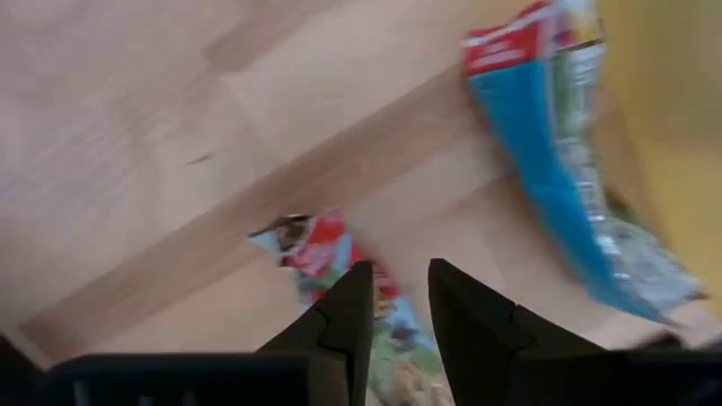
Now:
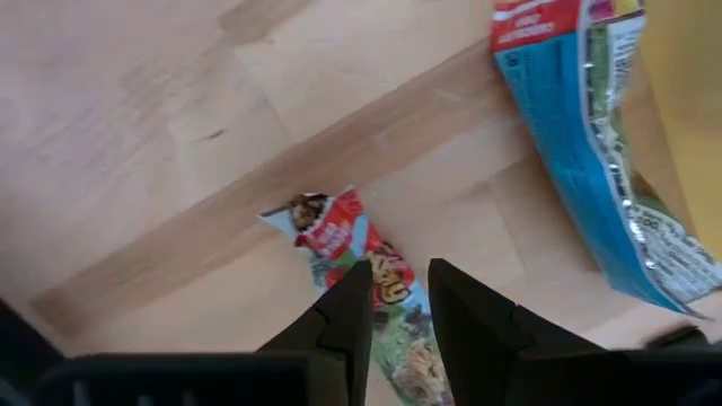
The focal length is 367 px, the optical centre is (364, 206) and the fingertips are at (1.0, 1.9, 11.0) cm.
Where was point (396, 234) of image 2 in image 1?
[379, 251]
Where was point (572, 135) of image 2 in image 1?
[544, 154]
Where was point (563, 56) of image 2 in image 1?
[532, 81]
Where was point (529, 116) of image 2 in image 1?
[504, 136]
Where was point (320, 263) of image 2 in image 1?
[305, 282]
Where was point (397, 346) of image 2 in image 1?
[383, 362]
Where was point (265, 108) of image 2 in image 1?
[250, 133]
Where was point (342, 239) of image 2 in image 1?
[326, 258]
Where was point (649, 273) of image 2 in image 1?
[624, 283]
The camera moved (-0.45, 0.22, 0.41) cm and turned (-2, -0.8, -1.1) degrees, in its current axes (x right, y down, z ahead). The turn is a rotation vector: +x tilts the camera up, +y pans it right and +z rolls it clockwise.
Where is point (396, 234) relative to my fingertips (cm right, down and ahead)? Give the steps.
In image 1: (379, 251)
Lens distortion: small
Without the rotation = (379, 251) rotated by (2, 0.8, 1.1) degrees = (383, 238)
Parallax in x = 383 − 396 = -13 px
Pixels from centre = 383 − 364 = 19 px
Depth = (focal length × move right − pixels from centre × move ahead) / parallax = (367 × (-0.45) − 19 × 0.41) / (-13) = (-165.15 − 7.79) / (-13) = -172.94 / (-13) = 13.3 cm
Right of the camera = (x − centre x) × depth / focal length = (396 − 364) × 13.3 / 367 = 1.2 cm
Down from the camera = (y − centre y) × depth / focal length = (234 − 206) × 13.3 / 367 = 1.0 cm
Offset = (right, down, depth) − fingertips = (1.2, 1.0, 13.3) − (1.0, 1.9, 11.0) = (0.2, -0.9, 2.3) cm
Between the fingers? no
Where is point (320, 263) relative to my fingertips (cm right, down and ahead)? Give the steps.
In image 1: (305, 282)
Lens distortion: small, but the parallax is too slight for a reliable depth
Estimated depth ≈ 13.0 cm
Right of the camera = (x − centre x) × depth / focal length = (320 − 364) × 13.0 / 367 = -1.6 cm
Down from the camera = (y − centre y) × depth / focal length = (263 − 206) × 13.0 / 367 = 2.0 cm
Offset = (right, down, depth) − fingertips = (-1.6, 2.0, 13.0) − (1.0, 1.9, 11.0) = (-2.6, 0.1, 2.0) cm
Between the fingers? no
